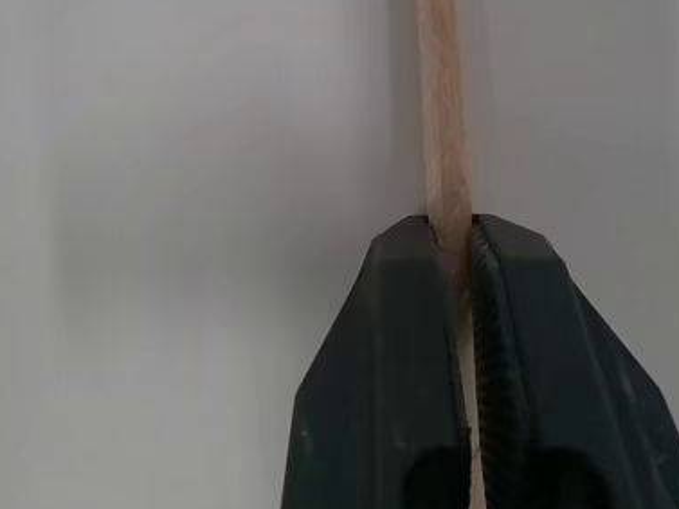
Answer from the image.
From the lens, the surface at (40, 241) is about 4.4 inches away.
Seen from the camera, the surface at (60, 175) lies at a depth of 4.4 inches.
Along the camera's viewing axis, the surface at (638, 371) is 2.7 inches out.
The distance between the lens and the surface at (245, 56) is 4.2 inches.
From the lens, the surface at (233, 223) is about 4.4 inches away.
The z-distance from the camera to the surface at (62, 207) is 4.4 inches.
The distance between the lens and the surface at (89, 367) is 4.4 inches.
